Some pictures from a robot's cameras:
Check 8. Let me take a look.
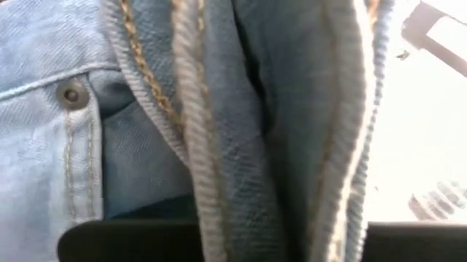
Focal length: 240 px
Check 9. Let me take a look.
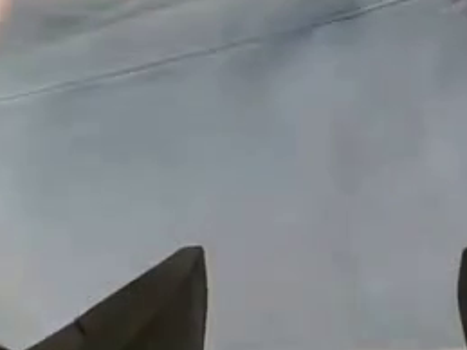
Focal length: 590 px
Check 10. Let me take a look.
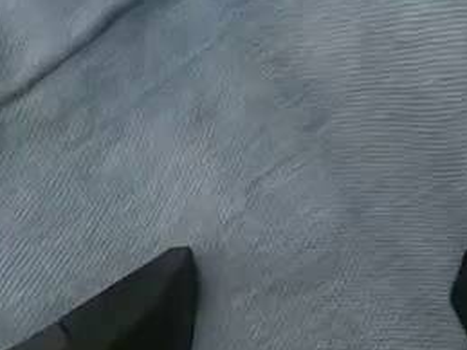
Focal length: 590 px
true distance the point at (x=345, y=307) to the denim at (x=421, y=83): 4.6 centimeters
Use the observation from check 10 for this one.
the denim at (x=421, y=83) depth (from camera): 11.1 centimeters
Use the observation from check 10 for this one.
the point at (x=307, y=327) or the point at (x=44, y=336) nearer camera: the point at (x=44, y=336)
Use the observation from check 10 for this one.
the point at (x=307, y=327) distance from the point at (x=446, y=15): 6.7 centimeters
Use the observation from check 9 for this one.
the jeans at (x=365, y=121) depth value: 34.3 centimeters
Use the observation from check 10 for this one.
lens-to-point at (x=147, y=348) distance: 7.7 centimeters
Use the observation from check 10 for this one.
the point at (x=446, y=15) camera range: 11.2 centimeters
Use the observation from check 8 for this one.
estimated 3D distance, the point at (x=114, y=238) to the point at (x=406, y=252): 4.4 centimeters
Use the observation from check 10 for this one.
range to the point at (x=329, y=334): 11.0 centimeters
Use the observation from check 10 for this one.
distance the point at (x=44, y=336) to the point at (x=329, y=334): 5.7 centimeters
